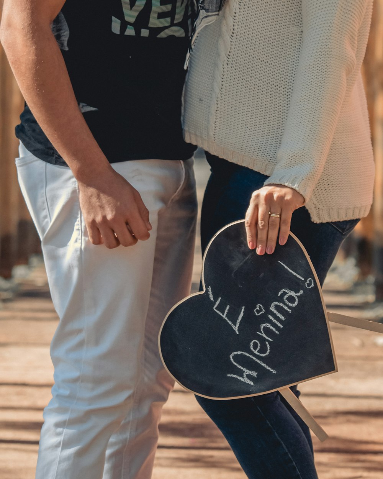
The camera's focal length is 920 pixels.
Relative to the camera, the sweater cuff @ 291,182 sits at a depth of 1.60 m.
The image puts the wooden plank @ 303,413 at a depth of 1.66 m.
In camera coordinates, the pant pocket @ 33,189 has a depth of 1.75 m.
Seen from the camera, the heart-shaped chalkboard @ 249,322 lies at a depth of 1.68 m.
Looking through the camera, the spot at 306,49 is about 1.63 m away.
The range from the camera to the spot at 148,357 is 1.92 m.
